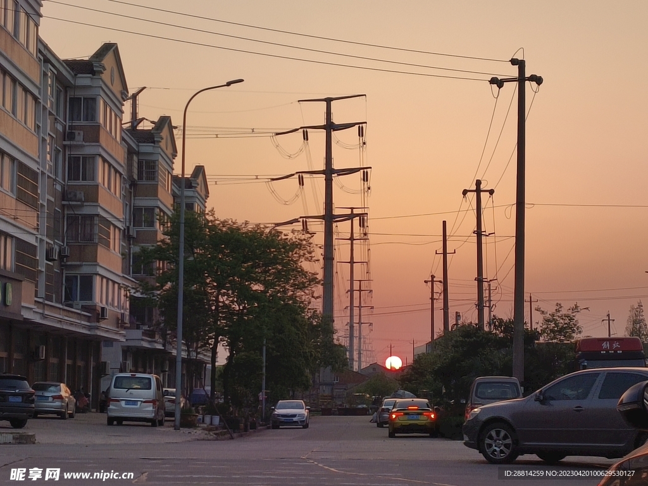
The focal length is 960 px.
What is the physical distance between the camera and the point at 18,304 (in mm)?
38625

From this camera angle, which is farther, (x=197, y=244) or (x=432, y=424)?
(x=197, y=244)

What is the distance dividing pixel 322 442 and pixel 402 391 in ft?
147

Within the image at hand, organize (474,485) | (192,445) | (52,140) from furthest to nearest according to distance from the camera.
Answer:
(52,140) → (192,445) → (474,485)

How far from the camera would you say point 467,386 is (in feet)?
124

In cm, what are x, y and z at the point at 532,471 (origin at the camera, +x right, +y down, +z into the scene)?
(341, 373, 1567)

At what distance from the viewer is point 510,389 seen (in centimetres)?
2669

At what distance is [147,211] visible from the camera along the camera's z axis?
216ft

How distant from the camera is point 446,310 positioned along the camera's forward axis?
59594mm

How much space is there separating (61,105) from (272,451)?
35436 mm

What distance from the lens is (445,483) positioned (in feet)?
43.0

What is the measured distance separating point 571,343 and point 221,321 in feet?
50.1

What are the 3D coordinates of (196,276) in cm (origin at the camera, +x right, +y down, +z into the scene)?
(-564, 150, 4241)

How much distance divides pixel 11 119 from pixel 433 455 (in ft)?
84.3

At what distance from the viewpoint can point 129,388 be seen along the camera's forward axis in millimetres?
35219

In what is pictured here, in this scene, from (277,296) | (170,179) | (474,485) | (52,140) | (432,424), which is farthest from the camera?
(170,179)

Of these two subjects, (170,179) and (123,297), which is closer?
(123,297)

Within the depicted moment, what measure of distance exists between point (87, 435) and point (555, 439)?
15.9m

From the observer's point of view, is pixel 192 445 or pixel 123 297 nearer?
pixel 192 445

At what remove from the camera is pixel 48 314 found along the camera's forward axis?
44.2 meters

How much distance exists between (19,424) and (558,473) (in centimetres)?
1932

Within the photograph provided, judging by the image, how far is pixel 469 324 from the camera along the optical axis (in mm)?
41219

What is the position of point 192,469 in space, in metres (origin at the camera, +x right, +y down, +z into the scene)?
(-2.04, 3.51, 14.88)
